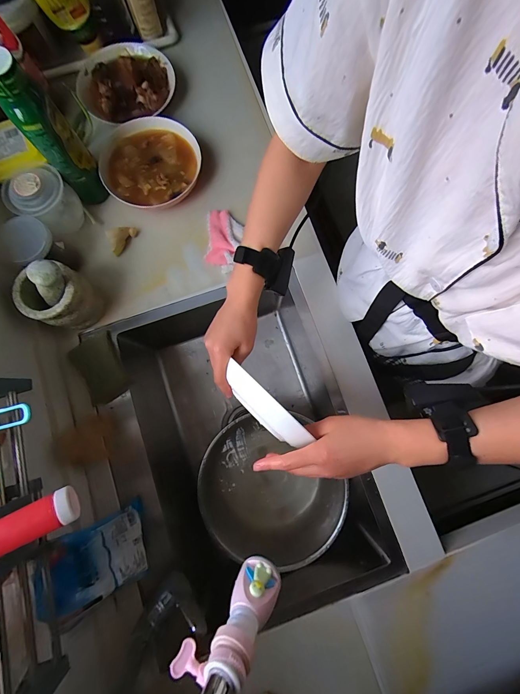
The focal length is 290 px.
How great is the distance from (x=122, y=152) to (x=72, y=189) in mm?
132

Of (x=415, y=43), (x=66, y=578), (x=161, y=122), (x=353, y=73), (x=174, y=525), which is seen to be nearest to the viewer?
(x=415, y=43)

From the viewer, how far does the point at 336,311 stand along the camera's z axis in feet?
1.875

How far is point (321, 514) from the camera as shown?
2.122 feet

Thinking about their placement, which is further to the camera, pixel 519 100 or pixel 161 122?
pixel 161 122

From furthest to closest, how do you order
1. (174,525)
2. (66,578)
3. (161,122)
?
(174,525)
(161,122)
(66,578)

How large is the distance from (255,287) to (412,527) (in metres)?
0.551

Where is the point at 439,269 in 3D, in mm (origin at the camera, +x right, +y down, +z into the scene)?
(162, -71, 259)

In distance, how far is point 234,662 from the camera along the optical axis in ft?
0.824

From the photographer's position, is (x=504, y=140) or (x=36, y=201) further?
(x=36, y=201)

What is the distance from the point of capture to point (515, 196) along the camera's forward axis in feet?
0.546

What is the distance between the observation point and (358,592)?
0.517m

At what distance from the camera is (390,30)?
17.3 centimetres

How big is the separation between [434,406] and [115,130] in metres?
0.782

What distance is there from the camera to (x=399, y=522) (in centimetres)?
58.6

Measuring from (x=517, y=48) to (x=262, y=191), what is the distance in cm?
25.1

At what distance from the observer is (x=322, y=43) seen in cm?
20.7

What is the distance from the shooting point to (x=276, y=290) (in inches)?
17.36

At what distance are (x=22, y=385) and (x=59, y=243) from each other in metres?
0.290

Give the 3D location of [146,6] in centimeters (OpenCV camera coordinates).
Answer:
(-25.1, -75.5, 61.7)

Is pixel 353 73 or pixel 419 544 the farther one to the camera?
pixel 419 544

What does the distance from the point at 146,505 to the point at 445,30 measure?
0.890 m

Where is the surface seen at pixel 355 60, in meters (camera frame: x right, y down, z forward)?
(0.070, -0.210, 0.204)
